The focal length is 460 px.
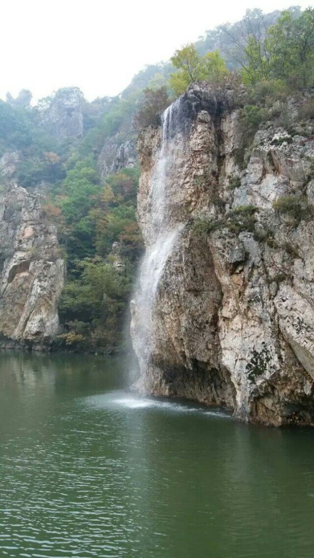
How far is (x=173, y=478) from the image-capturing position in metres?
10.7

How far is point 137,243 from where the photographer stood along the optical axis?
42.4 m

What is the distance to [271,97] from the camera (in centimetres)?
1983

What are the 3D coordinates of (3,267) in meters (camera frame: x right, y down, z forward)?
(-16.02, -1.19, 48.06)

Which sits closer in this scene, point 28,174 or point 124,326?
point 124,326

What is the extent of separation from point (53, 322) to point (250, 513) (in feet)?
111

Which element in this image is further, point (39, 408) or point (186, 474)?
point (39, 408)

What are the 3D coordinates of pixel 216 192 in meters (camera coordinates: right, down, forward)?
(2.66, -3.87, 20.69)

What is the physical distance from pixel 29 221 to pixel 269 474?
41.9m

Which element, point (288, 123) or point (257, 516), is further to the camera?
point (288, 123)

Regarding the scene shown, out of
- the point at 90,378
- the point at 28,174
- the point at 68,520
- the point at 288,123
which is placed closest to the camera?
the point at 68,520

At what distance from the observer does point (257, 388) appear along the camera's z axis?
15.1 meters

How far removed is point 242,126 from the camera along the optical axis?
66.2ft

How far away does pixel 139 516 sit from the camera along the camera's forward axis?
29.1 ft

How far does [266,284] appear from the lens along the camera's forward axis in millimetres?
15523

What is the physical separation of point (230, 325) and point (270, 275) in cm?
264

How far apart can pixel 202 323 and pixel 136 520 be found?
10.8 m

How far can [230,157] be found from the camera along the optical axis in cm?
2072

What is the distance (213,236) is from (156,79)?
230ft

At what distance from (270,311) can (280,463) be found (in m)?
5.16

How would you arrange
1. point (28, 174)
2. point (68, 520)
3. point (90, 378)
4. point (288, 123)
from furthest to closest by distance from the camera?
point (28, 174) → point (90, 378) → point (288, 123) → point (68, 520)

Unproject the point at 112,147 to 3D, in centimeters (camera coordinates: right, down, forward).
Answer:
(-664, -1963, 6850)

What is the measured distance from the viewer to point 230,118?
828 inches
